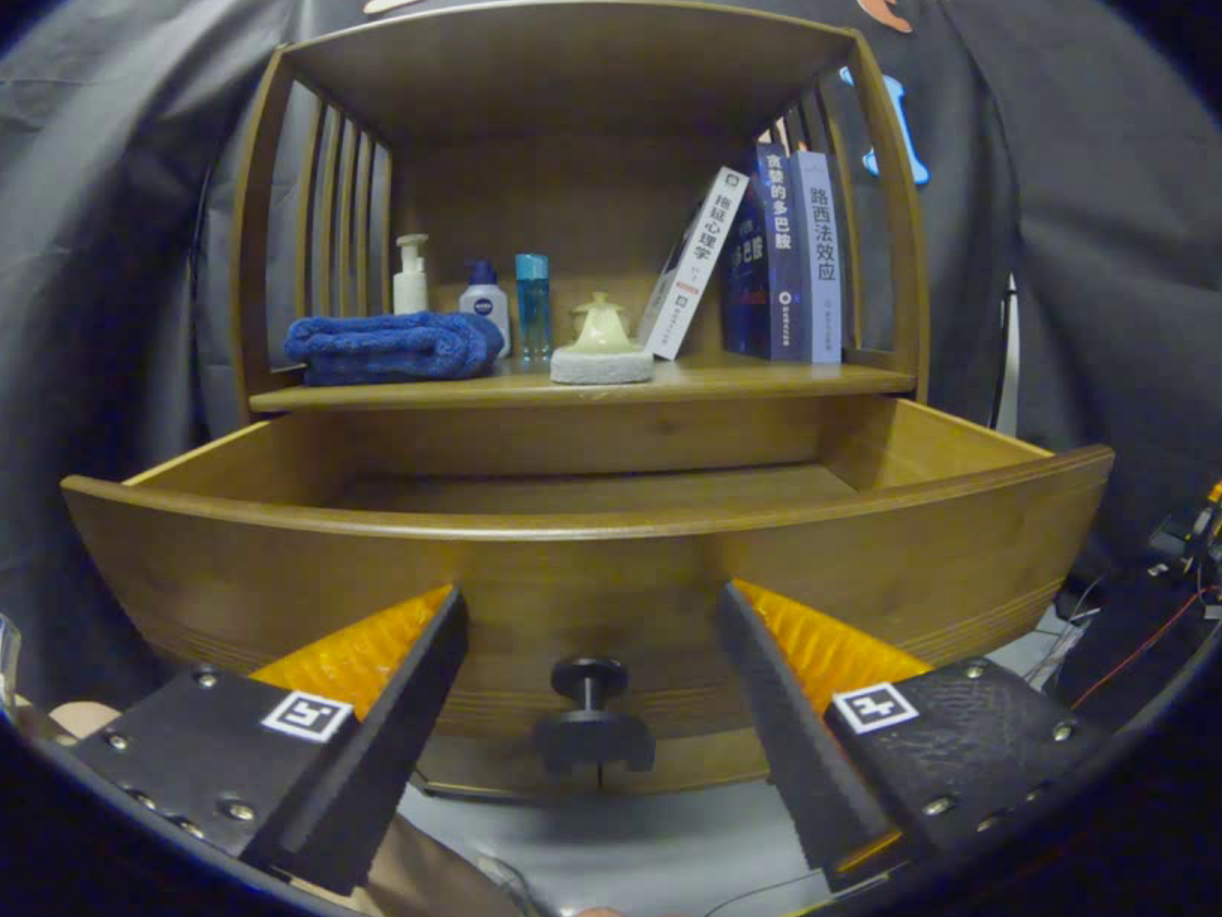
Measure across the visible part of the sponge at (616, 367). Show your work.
True size ≈ 7.0 cm
Endpoints: (551, 365), (653, 369)
Size in pixels = sqrt((653 - 551)^2 + (369 - 365)^2) = 102 px
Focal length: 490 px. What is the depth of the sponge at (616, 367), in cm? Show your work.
Distance = focal length * true size / size in pixels = 490 * 7.0 / 102 = 33.6 cm
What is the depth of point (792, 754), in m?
0.065
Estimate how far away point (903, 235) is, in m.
0.317
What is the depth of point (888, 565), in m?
0.145
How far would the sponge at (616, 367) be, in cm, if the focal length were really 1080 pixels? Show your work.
Distance = focal length * true size / size in pixels = 1080 * 7.0 / 102 = 74.1 cm
